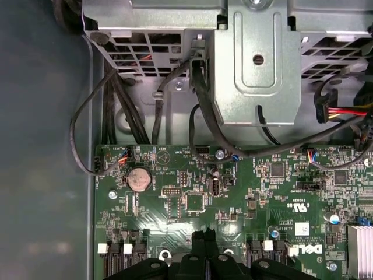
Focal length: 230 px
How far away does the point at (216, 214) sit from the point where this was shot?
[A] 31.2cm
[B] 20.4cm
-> [B] 20.4cm
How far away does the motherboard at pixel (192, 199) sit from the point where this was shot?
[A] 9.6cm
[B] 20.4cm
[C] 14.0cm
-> [B] 20.4cm
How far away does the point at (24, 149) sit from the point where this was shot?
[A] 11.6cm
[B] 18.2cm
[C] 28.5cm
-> [A] 11.6cm
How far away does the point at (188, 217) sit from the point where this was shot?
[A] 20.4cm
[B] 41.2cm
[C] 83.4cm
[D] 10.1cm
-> [A] 20.4cm
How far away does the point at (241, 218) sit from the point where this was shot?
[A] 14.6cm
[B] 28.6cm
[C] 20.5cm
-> [C] 20.5cm
